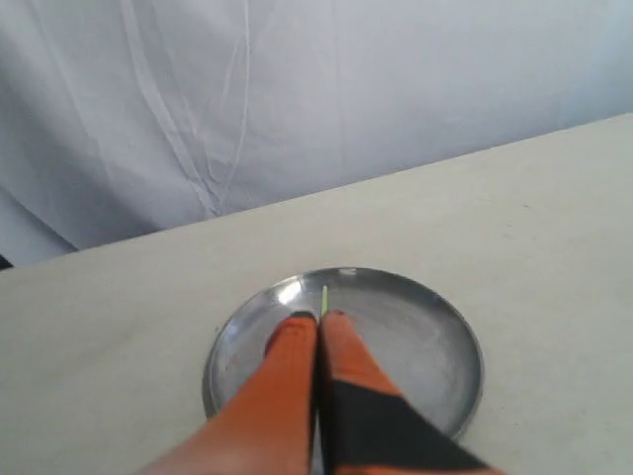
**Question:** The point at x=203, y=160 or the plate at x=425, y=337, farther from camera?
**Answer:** point at x=203, y=160

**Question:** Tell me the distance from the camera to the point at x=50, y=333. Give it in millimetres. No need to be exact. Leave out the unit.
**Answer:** 548

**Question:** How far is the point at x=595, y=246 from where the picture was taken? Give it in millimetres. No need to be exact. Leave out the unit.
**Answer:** 631

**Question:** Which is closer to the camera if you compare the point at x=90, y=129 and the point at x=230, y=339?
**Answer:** point at x=230, y=339

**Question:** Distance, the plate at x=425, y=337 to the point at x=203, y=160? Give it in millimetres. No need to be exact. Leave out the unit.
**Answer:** 526

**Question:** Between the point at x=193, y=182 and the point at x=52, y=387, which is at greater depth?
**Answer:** point at x=193, y=182

